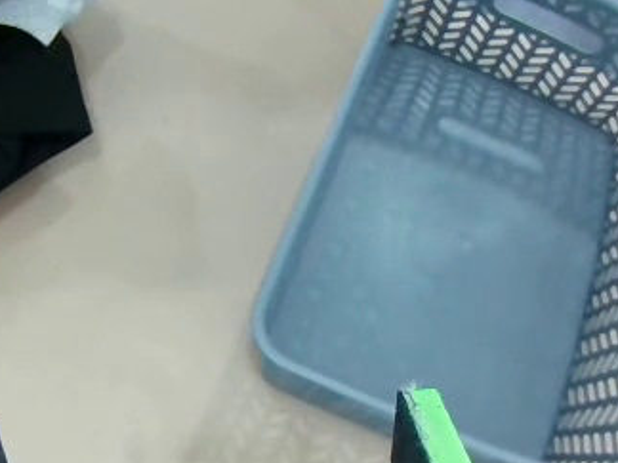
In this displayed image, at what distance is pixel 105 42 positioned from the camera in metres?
0.49

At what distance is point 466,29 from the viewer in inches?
19.25

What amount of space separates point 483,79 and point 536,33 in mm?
67

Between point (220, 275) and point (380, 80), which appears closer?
point (220, 275)

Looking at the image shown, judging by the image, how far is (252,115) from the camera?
1.604ft

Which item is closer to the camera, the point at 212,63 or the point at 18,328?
the point at 18,328

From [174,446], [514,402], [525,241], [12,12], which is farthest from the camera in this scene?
[525,241]

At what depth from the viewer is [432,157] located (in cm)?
49.3

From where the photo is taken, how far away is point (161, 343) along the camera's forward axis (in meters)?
0.42

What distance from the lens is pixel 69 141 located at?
42.0cm

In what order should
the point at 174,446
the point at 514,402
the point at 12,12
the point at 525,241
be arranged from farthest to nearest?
the point at 525,241 → the point at 514,402 → the point at 174,446 → the point at 12,12

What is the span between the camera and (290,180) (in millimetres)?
476

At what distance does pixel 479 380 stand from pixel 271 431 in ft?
0.46

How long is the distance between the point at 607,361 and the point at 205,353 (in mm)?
255

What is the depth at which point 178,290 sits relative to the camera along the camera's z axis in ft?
1.44

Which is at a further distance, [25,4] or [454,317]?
[454,317]

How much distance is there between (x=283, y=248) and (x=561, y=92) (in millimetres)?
299

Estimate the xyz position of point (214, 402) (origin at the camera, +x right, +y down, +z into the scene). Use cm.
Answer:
(-5.7, 10.6, 41.8)

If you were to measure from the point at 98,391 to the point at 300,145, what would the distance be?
21.6 centimetres

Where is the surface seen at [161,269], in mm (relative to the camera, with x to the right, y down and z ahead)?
(-95, 25, 442)

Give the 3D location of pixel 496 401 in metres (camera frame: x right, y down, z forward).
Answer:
(0.125, 0.110, 0.439)

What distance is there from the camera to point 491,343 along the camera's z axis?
45.2 centimetres
